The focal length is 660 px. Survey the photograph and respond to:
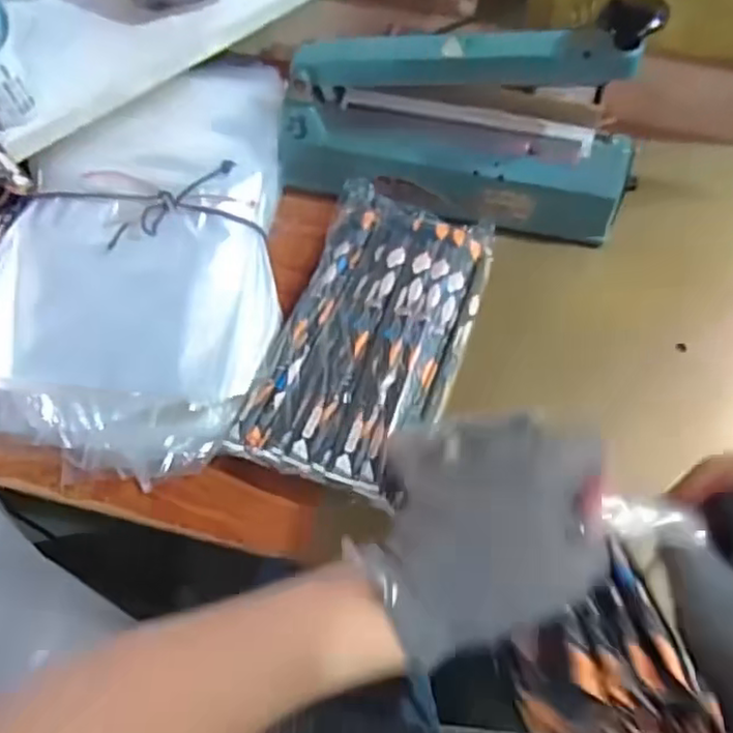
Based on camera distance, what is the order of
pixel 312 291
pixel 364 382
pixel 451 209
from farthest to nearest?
pixel 451 209 → pixel 312 291 → pixel 364 382

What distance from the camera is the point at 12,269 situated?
531mm

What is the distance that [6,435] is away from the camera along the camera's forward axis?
53.2 centimetres

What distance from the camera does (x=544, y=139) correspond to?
0.562 metres

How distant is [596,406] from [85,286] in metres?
0.641

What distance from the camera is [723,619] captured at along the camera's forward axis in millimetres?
273

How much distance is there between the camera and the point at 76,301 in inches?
20.42

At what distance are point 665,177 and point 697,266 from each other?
0.110 meters

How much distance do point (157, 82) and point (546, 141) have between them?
1.066 feet

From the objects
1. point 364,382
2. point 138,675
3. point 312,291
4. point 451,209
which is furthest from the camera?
point 451,209

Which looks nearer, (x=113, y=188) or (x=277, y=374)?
(x=277, y=374)

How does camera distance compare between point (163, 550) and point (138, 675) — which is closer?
point (138, 675)

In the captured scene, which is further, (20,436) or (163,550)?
(163,550)

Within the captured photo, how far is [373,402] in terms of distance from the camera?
1.625 feet

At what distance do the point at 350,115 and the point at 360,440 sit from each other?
0.288 metres

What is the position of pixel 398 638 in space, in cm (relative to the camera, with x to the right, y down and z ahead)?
(1.2, 10.5, 24.8)

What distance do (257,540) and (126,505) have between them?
106 mm

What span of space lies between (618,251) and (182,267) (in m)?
0.556

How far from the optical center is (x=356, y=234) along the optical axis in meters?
0.578

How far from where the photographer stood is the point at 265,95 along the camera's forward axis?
0.591 m

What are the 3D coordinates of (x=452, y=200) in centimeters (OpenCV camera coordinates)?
(7.9, -14.9, 61.5)

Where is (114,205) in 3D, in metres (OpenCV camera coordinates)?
(-0.207, -0.131, 0.564)

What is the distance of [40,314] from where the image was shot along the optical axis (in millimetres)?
517
